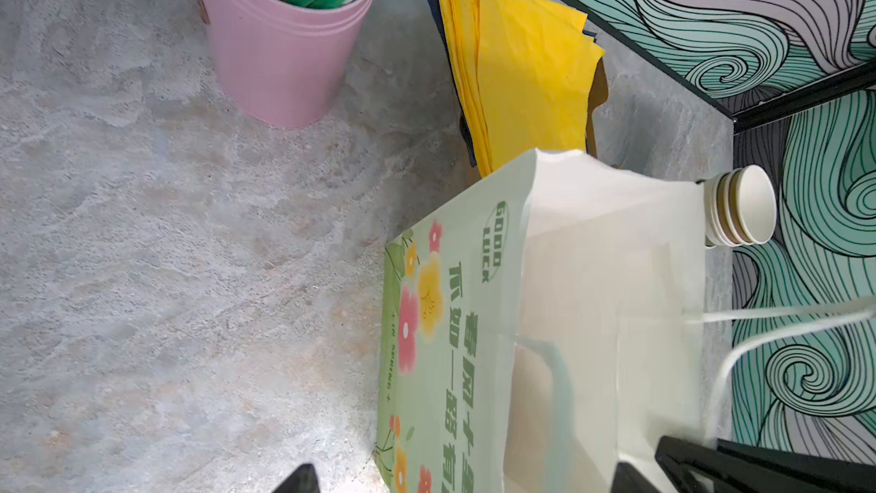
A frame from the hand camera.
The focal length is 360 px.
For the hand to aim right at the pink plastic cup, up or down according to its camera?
Up
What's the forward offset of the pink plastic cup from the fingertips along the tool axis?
21.2 centimeters
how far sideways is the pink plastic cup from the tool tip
11.7 centimeters left
